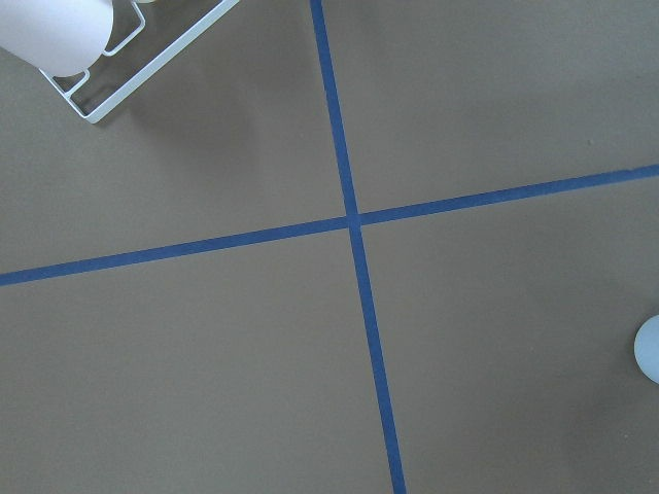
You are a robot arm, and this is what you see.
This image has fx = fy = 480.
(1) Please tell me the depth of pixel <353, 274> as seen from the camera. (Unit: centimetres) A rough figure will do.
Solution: 39
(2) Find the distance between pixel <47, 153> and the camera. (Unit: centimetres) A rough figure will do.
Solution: 41
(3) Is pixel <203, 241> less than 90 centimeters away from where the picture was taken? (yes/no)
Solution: Yes.
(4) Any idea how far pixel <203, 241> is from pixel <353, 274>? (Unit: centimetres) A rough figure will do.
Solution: 13
